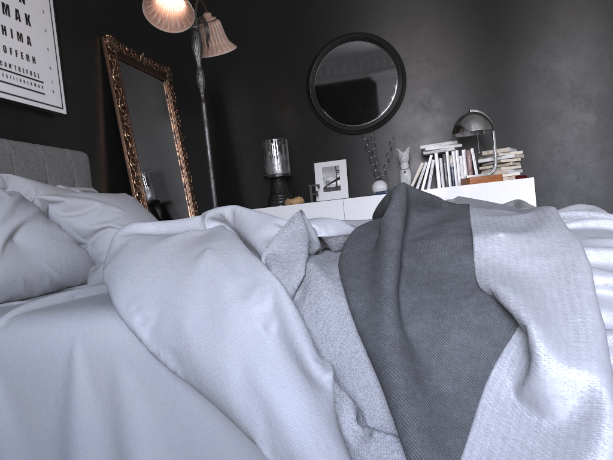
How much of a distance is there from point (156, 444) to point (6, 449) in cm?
41

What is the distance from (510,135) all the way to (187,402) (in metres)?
4.21

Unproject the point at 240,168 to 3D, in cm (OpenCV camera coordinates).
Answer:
(-65, -71, 520)

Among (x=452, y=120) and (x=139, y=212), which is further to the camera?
(x=452, y=120)

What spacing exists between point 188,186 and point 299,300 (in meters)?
3.60

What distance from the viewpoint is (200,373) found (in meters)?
1.12

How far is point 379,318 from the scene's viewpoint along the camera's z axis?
3.28 ft

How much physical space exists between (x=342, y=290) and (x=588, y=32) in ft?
14.6

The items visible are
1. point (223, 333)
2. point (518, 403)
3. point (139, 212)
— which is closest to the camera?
point (518, 403)

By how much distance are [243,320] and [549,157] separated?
13.9ft

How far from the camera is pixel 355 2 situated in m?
4.87

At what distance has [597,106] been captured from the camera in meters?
4.50

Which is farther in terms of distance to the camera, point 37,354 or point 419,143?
point 419,143

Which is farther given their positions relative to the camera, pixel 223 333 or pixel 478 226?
pixel 478 226

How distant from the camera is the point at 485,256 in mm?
1082

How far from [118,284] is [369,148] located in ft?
12.7

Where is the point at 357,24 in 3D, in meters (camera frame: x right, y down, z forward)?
(0.47, -1.99, 4.88)

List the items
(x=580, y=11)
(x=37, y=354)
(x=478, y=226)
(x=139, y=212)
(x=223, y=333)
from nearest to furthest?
1. (x=223, y=333)
2. (x=478, y=226)
3. (x=37, y=354)
4. (x=139, y=212)
5. (x=580, y=11)

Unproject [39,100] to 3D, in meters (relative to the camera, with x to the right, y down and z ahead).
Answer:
(-1.50, -0.79, 2.98)

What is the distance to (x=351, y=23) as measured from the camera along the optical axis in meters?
4.89

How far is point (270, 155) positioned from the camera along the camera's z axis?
482 cm

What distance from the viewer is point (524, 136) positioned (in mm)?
4640

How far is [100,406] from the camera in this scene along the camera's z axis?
1288 millimetres
